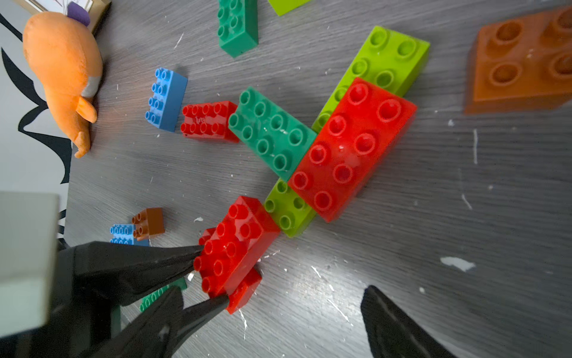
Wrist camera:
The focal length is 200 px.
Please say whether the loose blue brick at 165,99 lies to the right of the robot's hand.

nope

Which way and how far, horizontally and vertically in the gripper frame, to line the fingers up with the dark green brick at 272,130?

The sideways and vertical offset from the gripper's axis to the dark green brick at 272,130 is 0.3 centimetres to the left and 5.7 centimetres up.

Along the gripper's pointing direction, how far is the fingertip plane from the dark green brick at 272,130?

About 6.7 centimetres.

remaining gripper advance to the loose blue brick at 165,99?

18.7 centimetres ahead.

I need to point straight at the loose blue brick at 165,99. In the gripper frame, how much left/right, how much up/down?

It's 13.2 centimetres to the left and 6.2 centimetres up.

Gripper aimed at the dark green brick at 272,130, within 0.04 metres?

nope

